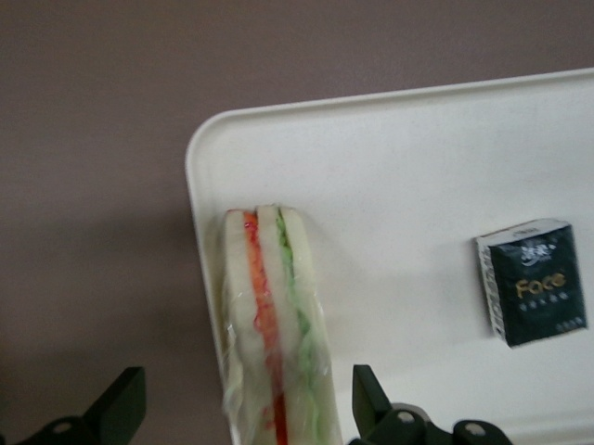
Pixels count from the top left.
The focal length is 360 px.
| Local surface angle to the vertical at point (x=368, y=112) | 89° |
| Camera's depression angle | 82° |
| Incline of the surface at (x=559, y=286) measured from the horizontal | 4° |
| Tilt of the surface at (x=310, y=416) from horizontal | 24° |
